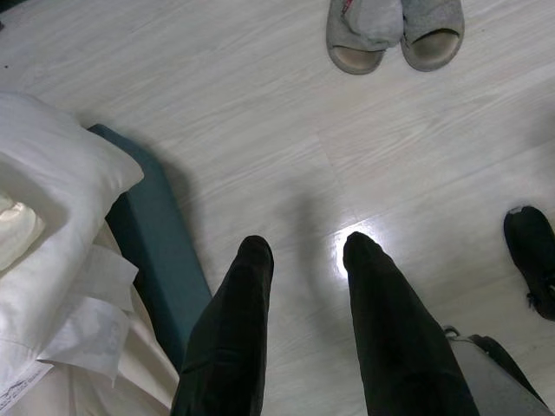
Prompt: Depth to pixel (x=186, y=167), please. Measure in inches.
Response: 29.2in.

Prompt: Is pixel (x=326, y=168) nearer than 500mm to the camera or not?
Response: No.

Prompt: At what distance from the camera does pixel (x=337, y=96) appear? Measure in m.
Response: 0.672m.

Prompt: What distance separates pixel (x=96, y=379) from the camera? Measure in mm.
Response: 313mm.

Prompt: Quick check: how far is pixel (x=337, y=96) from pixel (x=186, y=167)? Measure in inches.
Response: 13.3in.

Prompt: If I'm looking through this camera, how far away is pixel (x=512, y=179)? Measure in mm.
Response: 598mm.

